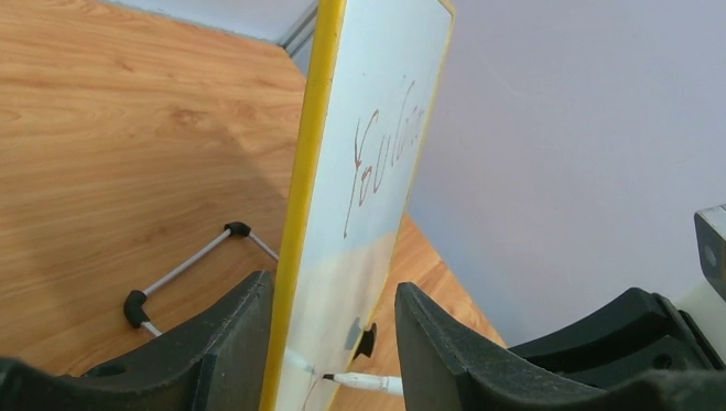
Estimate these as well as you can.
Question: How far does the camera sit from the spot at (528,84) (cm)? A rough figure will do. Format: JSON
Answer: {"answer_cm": 75}

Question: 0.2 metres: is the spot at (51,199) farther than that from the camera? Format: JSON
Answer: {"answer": true}

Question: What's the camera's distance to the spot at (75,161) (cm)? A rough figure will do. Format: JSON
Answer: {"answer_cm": 32}

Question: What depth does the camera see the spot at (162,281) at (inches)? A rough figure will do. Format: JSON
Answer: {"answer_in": 12}

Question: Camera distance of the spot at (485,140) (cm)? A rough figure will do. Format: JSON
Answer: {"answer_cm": 79}

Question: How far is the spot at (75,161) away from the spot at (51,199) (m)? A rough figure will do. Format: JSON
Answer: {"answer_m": 0.04}

